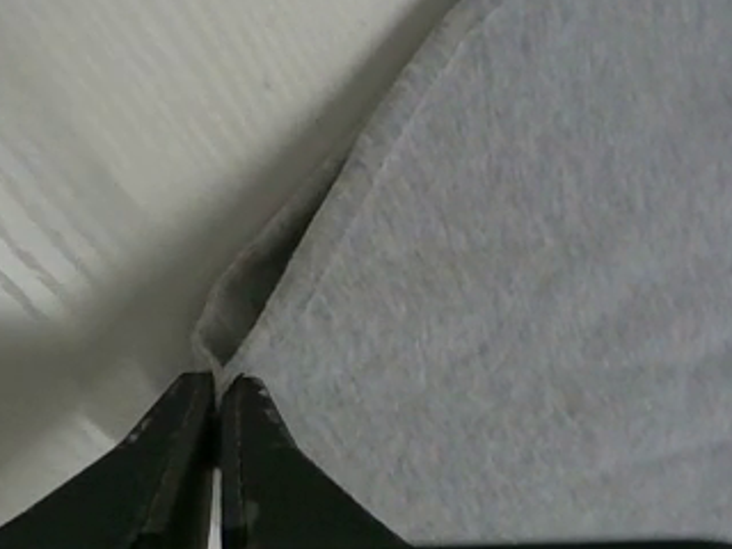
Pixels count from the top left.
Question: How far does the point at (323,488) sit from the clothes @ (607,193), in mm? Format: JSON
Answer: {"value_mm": 201}

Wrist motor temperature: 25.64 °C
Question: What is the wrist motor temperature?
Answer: The wrist motor temperature is 25.64 °C.

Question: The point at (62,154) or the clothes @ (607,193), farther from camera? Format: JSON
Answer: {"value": "clothes @ (607,193)"}

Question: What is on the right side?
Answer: It is a piece of grey fabric.

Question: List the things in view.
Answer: Grey fabric, dark gripper fingers, pale surface

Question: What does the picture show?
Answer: A dark two-fingered gripper is at the edge of a piece of grey fabric lying on a pale surface.

